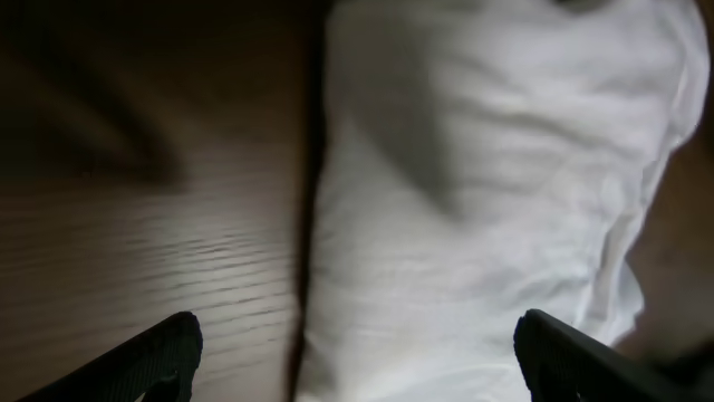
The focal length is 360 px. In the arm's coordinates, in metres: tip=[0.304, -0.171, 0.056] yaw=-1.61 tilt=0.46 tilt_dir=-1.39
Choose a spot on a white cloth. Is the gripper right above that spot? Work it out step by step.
White cloth: pixel (514, 105)
Going straight down, the gripper lands at: (288, 231)
Error right in the picture ~ 0.085 m
Error up in the picture ~ 0.051 m
Picture right, in the arm's axes = (cos(yaw), sin(yaw)) = (cos(-1.61), sin(-1.61)) = (-0.039, -0.999)
Picture up, in the arm's axes = (-sin(yaw), cos(yaw)) = (0.999, -0.039)
Move = error right * picture right + error up * picture up = 0.085 * (-0.039, -0.999) + 0.051 * (0.999, -0.039) = (0.048, -0.087) m
Target = tip + move = (0.304, -0.171) + (0.048, -0.087) = (0.352, -0.258) m
Distance to move = sqrt(0.048**2 + (-0.087)**2) = 0.099 m
Lined up (within 0.02 m)? 0.099 >= 0.02, so no
